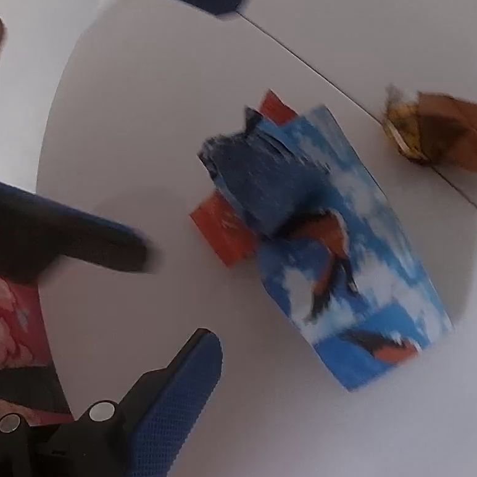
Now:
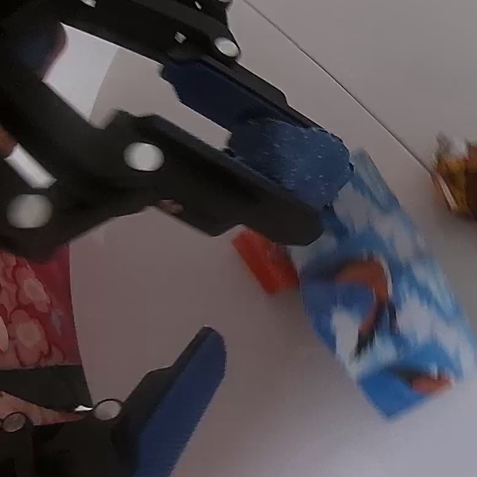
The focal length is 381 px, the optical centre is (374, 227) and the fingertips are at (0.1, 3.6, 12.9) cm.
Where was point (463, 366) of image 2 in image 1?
[429, 331]
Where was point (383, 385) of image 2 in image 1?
[344, 354]
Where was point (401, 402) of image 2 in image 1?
[365, 372]
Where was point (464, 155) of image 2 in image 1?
[415, 101]
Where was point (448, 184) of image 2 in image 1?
[399, 130]
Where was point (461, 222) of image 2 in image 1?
[416, 169]
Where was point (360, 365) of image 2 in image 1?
[316, 331]
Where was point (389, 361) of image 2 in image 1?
[348, 326]
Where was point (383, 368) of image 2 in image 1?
[342, 334]
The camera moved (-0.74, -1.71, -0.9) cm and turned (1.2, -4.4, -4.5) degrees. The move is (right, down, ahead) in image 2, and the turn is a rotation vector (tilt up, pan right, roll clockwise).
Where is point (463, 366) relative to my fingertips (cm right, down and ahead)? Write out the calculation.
Match in image 1: (429, 331)
Lens distortion: too large to triangulate
Estimated depth ~ 14.1 cm
Right of the camera ~ 3.5 cm
Down from the camera ~ 5.5 cm
From the fingertips = (right, down, depth) - fingertips = (3.5, 5.5, 14.1) - (0.1, 3.6, 12.9) = (3.4, 1.9, 1.2) cm
Between the fingers? no
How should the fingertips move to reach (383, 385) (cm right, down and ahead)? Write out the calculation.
Match in image 1: (344, 354)
Lens distortion: too large to triangulate
Estimated depth ~ 13.5 cm
Right of the camera ~ 0.4 cm
Down from the camera ~ 6.0 cm
From the fingertips = (right, down, depth) - fingertips = (0.4, 6.0, 13.5) - (0.1, 3.6, 12.9) = (0.3, 2.4, 0.6) cm
Between the fingers? no
